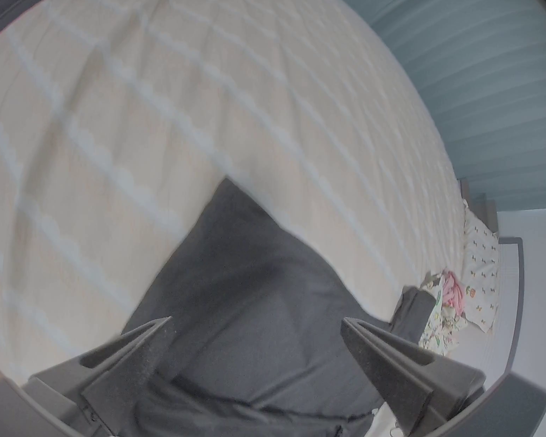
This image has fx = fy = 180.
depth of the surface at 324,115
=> 9.9 inches
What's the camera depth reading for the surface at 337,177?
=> 9.7 inches
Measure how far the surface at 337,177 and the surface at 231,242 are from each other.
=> 6.7 inches
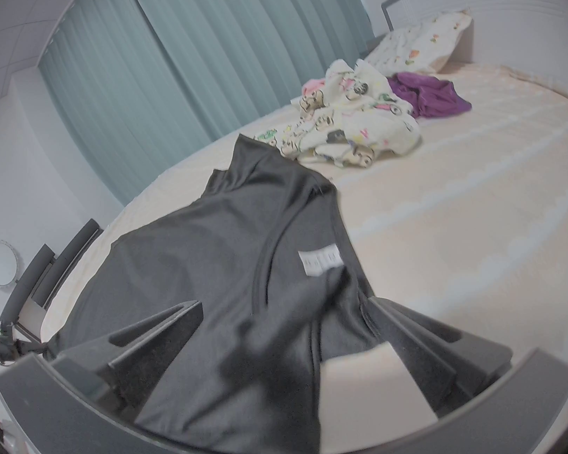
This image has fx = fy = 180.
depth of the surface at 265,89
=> 46.4 inches
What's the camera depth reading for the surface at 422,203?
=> 5.1 inches
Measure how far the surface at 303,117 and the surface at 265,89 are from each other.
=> 48.0 inches
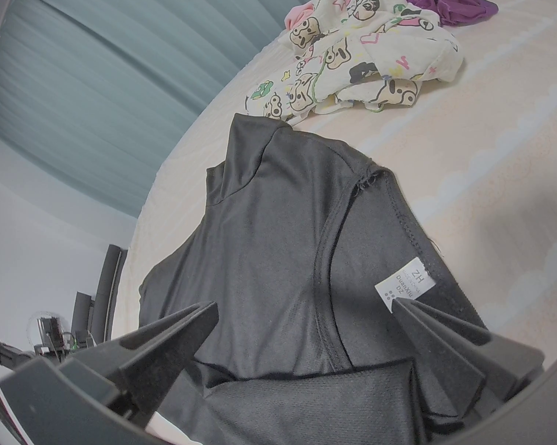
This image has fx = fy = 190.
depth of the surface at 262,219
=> 7.8 inches
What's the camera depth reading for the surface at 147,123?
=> 51.8 inches
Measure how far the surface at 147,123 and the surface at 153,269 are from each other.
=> 60.3 inches
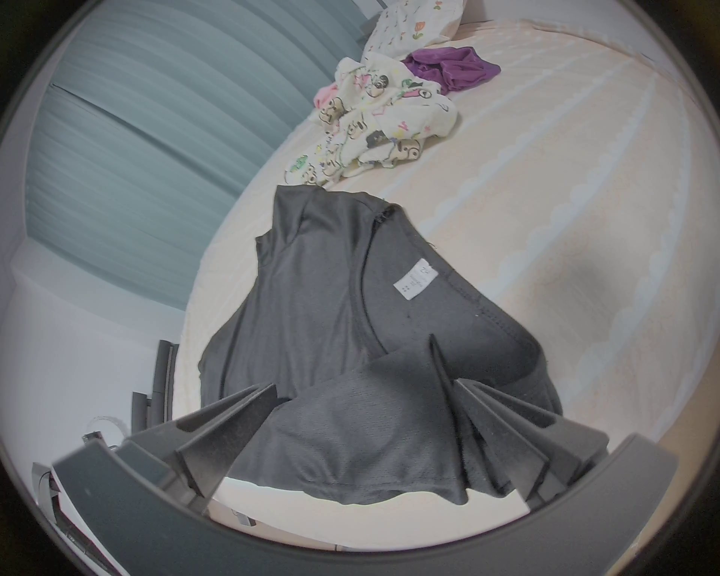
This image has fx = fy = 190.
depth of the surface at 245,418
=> 2.4 inches
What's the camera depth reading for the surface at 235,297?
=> 15.5 inches
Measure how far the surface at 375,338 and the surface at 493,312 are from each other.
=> 3.4 inches
